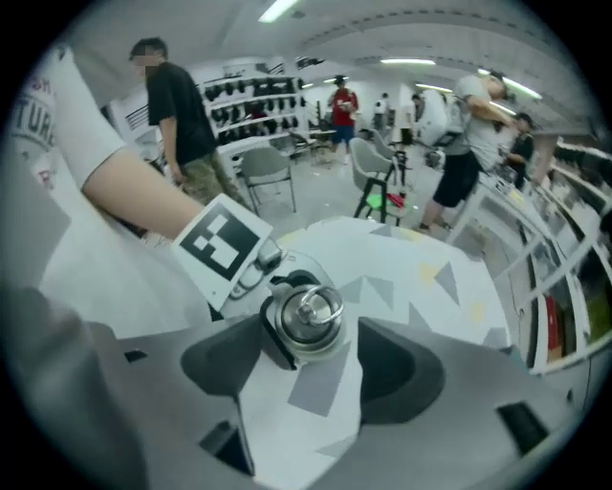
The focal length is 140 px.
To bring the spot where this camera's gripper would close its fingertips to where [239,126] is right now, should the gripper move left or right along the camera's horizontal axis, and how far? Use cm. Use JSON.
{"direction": "left", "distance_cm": 129.3}

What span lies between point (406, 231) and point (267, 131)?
10.423 feet

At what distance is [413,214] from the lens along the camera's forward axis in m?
1.471

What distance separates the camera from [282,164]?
1.113 metres

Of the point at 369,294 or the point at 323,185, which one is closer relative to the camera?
the point at 369,294

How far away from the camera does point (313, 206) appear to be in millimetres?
1696

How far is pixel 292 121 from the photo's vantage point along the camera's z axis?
7.854 ft

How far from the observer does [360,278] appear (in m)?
0.261

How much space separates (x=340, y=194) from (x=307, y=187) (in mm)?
518

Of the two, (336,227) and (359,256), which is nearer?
(359,256)

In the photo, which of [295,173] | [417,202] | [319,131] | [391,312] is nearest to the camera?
[391,312]

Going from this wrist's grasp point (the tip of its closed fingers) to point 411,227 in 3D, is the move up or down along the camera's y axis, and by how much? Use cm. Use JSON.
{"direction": "up", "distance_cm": 24.1}

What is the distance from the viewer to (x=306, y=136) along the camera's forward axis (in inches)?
97.45

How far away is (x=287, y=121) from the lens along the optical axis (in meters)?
2.353

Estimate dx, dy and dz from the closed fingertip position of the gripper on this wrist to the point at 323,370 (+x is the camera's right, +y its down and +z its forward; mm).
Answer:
(28, 129, 61)

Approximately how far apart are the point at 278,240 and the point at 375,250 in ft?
0.753

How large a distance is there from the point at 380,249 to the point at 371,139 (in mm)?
5729

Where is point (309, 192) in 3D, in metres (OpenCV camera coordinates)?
(-0.001, -0.720, 1.913)

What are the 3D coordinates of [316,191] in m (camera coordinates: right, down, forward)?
(0.092, -0.738, 1.924)

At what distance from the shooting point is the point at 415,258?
27.4 cm

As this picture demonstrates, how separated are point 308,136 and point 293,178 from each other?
44.69 inches

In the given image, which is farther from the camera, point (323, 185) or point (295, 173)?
point (295, 173)

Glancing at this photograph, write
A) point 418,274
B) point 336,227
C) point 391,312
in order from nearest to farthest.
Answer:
point 391,312
point 418,274
point 336,227

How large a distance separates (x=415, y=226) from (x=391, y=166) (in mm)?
751

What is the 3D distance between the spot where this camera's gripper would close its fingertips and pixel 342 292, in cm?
15.9

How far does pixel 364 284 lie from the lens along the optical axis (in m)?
0.252

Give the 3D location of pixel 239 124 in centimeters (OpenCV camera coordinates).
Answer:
(-128.1, -220.0, 201.7)
